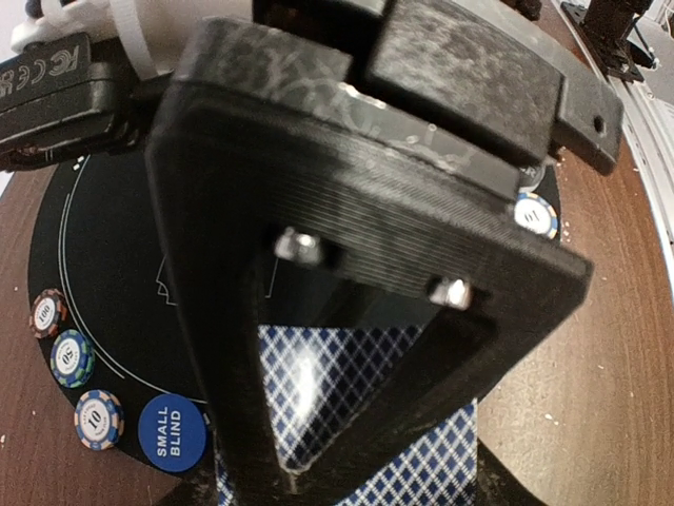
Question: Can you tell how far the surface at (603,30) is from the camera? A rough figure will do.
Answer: 32 cm

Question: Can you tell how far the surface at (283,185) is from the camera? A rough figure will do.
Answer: 4 cm

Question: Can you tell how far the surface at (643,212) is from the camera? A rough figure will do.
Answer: 23 cm

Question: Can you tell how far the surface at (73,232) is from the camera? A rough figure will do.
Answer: 25 cm

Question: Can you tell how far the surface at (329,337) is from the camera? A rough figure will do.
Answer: 8 cm

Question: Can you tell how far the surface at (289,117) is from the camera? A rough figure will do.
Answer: 3 cm

